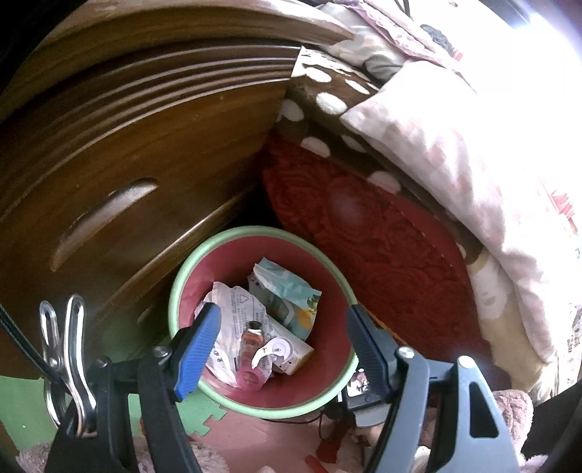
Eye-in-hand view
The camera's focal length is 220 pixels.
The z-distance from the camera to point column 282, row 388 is 29.8 centimetres.
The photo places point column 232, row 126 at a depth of 16.5 centimetres.
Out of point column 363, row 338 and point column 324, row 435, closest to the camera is point column 363, row 338.
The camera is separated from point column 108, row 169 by 9.4 centimetres.
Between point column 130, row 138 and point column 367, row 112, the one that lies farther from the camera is point column 367, row 112.
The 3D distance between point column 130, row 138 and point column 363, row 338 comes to 15.7 centimetres.
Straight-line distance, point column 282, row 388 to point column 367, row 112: 36.6 centimetres.
